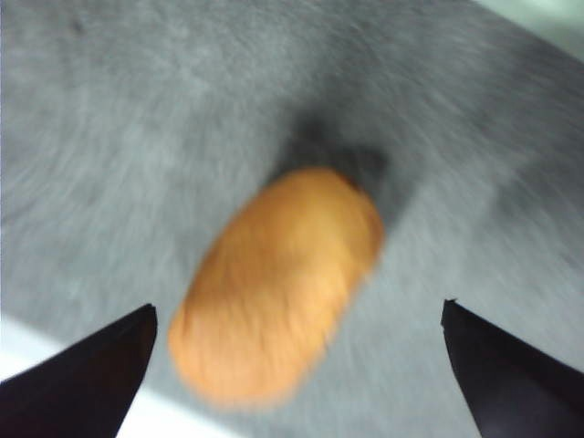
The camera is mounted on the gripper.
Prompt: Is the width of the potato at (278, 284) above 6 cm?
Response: no

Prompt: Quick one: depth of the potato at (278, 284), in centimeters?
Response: 12.2

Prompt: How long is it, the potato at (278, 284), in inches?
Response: 3.4

